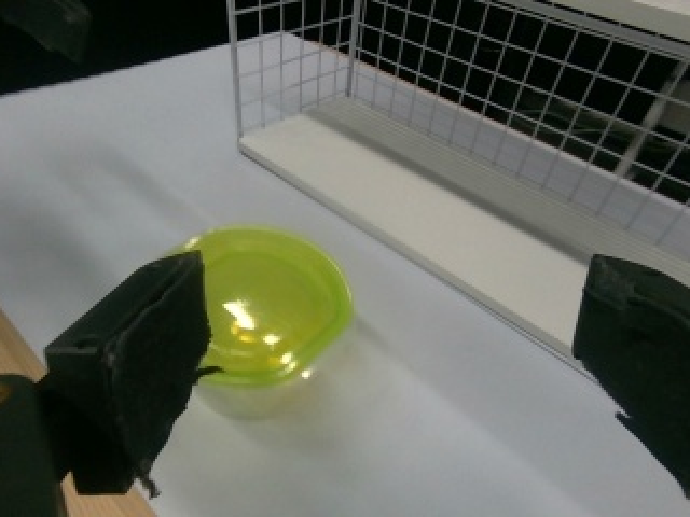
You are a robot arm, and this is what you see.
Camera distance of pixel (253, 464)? approximately 23.7 cm
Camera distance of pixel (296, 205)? approximately 39.3 cm
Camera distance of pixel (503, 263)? approximately 34.4 cm
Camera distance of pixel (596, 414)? approximately 27.5 cm
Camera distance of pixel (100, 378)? approximately 6.1 cm
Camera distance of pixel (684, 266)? approximately 36.0 cm
